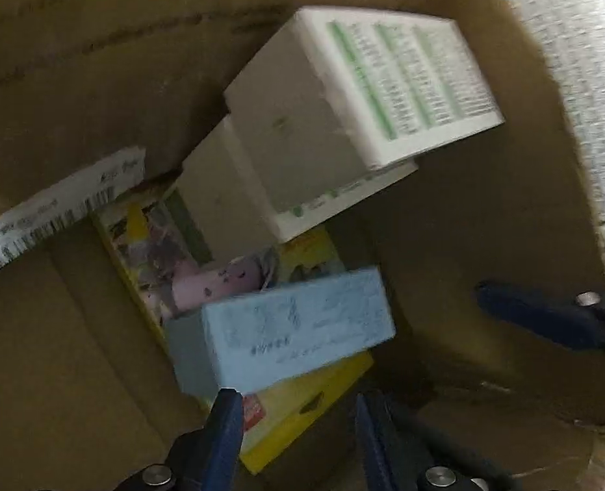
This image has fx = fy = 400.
Please tell me the depth of the spot at pixel (x=168, y=239) as seen from the camera. Answer: 20 cm
what is distance of the spot at pixel (x=480, y=73) to the camera Answer: 14 cm
camera distance: the spot at pixel (x=206, y=464) less than the spot at pixel (x=231, y=59)? Yes or no? Answer: yes
What distance is the spot at pixel (x=6, y=395) from the camera at? Answer: 16 cm
